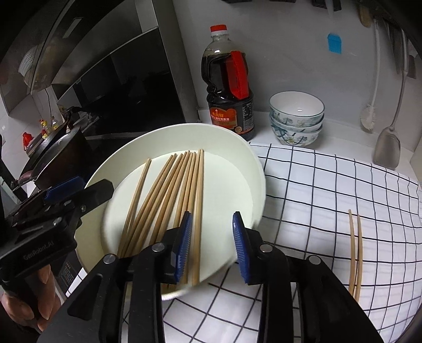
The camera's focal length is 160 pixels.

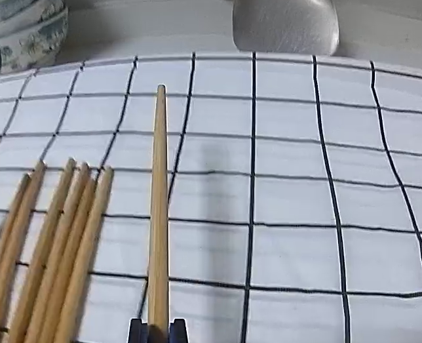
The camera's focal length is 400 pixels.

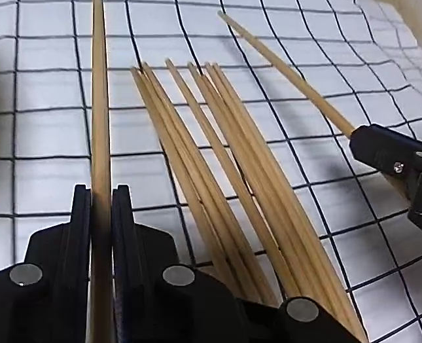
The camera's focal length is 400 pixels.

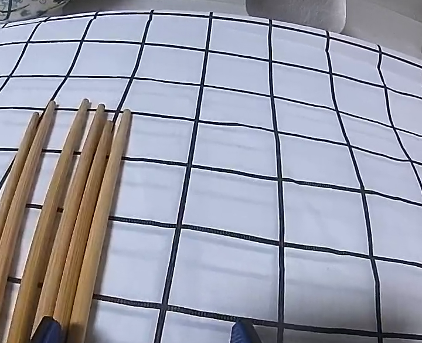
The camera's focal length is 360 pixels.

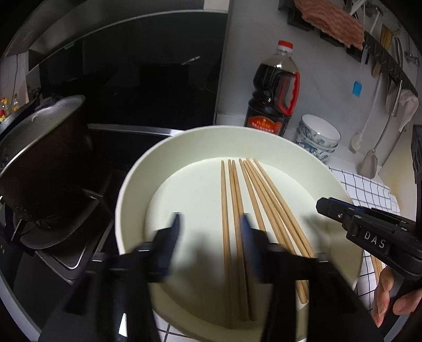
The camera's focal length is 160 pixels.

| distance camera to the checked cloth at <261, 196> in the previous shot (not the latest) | 17.5 centimetres |
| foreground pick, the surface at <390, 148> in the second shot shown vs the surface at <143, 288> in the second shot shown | the surface at <143, 288> in the second shot shown |
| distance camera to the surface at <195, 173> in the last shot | 24.8 centimetres |
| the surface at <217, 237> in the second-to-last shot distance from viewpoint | 15.5 centimetres |
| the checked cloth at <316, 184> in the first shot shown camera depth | 23.9 centimetres |
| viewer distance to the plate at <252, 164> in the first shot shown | 20.0 centimetres |
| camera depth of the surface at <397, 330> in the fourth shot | 13.3 centimetres |
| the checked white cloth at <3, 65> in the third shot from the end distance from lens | 25.4 centimetres |
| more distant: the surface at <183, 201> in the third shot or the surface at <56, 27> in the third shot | the surface at <56, 27> in the third shot |
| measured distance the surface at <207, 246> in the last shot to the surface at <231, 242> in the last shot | 2.8 centimetres |
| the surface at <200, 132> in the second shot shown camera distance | 27.3 centimetres |
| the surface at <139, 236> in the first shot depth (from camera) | 21.0 centimetres |
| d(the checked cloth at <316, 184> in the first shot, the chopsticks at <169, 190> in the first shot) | 25.1 centimetres |
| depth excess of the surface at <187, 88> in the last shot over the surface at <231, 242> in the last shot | 13.1 centimetres |
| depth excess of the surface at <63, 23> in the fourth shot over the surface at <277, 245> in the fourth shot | 10.8 centimetres |
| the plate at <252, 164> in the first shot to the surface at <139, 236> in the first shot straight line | 18.9 centimetres |
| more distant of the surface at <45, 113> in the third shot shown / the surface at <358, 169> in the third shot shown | the surface at <358, 169> in the third shot shown |
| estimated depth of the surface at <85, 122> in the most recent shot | 15.9 centimetres |
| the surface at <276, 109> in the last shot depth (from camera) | 29.1 centimetres |
